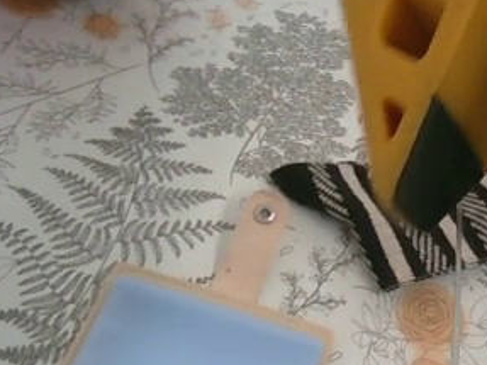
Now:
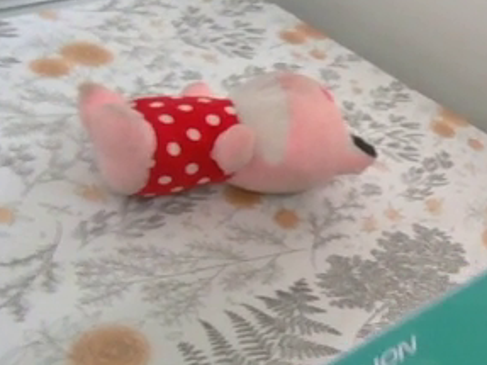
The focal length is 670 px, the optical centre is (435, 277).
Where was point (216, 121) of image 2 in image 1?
out of view
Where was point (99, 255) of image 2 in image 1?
out of view
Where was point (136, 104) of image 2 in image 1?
out of view
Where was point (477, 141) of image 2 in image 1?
out of view
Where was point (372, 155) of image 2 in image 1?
out of view
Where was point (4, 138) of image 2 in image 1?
out of view
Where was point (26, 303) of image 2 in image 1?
out of view
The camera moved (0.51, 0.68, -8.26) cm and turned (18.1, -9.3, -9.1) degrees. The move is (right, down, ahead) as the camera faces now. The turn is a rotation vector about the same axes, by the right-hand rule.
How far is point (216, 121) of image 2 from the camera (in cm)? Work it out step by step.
In image 1: out of view, so can't triangulate
Depth ≈ 46.2 cm
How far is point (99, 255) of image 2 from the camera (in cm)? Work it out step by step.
In image 1: out of view, so can't triangulate
Depth ≈ 42.5 cm
